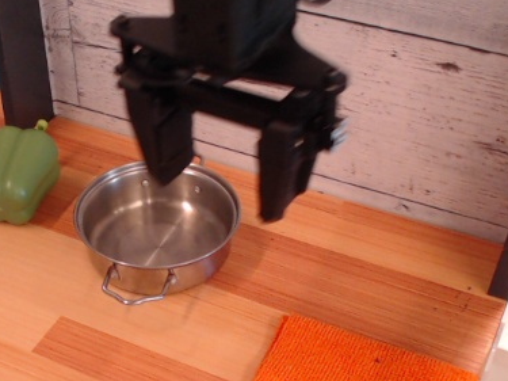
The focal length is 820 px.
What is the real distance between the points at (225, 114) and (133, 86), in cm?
3.9
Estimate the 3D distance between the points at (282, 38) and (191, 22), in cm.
3.9
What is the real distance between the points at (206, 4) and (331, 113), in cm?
5.9
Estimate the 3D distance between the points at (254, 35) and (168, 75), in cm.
4.9
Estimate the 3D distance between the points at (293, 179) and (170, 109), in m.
0.064
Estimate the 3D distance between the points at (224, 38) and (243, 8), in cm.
1.3
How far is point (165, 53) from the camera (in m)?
0.316
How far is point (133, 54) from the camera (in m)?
0.340
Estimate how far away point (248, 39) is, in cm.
29.7
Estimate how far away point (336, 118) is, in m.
0.309
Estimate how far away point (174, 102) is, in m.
0.339
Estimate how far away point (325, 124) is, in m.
0.305
